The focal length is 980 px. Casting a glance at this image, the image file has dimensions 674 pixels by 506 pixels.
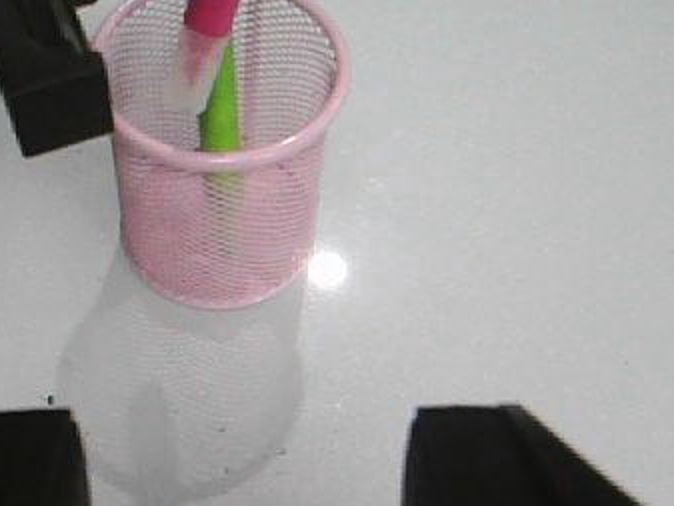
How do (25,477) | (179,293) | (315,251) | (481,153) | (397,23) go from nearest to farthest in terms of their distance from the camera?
(25,477)
(179,293)
(315,251)
(481,153)
(397,23)

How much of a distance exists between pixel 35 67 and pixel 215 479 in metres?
0.20

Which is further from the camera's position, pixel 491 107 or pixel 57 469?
pixel 491 107

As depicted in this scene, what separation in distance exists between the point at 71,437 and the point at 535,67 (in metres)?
0.41

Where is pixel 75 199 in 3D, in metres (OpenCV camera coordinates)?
(-0.112, -0.023, 0.413)

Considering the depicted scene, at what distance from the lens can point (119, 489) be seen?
1.140 feet

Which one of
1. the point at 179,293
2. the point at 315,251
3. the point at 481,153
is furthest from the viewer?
the point at 481,153

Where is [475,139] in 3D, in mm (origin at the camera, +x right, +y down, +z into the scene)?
(62, -51, 452)

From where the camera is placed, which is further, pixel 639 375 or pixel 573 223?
pixel 573 223

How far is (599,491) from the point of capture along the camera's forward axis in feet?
0.31

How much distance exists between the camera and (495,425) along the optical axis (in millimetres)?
111

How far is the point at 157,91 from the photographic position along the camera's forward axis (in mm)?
374

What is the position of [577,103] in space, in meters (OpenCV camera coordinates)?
(0.109, -0.069, 0.469)

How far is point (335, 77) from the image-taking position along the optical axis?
1.094 ft

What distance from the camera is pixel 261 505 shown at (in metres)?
0.35

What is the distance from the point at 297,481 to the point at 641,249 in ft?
0.58

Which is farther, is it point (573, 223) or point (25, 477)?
point (573, 223)

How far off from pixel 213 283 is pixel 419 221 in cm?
9.9

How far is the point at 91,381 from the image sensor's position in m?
0.37

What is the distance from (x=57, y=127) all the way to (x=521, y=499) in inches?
5.23

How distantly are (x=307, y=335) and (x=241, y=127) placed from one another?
0.09 m

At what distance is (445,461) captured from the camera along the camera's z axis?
0.10 metres

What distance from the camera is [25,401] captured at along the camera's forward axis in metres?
0.36
